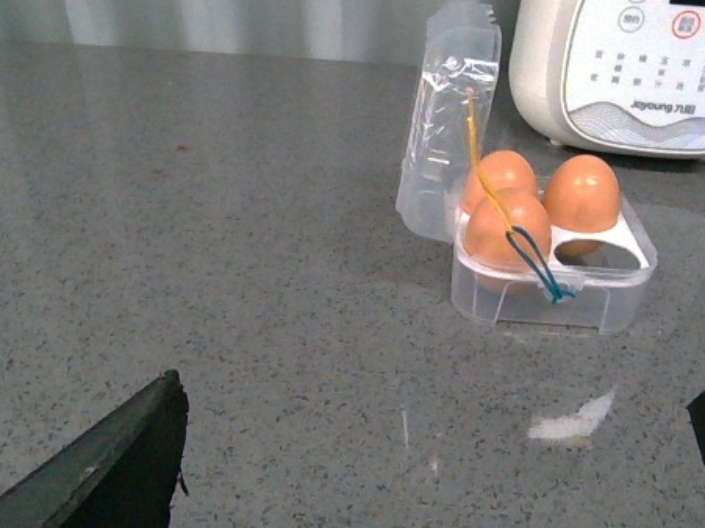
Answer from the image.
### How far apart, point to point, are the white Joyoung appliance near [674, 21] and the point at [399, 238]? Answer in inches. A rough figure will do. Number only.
10

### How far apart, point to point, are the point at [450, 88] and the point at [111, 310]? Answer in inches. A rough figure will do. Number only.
8

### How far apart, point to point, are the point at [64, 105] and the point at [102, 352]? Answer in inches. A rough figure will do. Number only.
15

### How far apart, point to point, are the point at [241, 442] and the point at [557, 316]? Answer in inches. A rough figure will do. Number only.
6

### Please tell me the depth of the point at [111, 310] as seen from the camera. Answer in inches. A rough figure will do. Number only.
12

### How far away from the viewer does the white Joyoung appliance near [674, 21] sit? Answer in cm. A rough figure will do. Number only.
41

